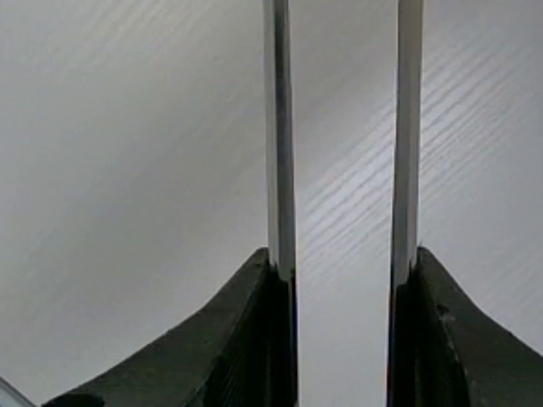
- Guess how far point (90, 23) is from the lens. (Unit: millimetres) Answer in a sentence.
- The distance between the lens and point (90, 23) is 290 millimetres.
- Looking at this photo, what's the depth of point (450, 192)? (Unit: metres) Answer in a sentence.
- Point (450, 192) lies at roughly 0.297 metres from the camera.
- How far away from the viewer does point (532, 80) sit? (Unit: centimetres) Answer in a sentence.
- The depth of point (532, 80) is 27.7 centimetres.
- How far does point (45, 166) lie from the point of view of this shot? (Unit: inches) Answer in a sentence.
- From where the picture was taken, point (45, 166) is about 12.4 inches away.
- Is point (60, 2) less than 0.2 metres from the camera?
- No
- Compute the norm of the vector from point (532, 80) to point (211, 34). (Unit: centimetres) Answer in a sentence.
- From point (532, 80) to point (211, 34) it is 12.8 centimetres.
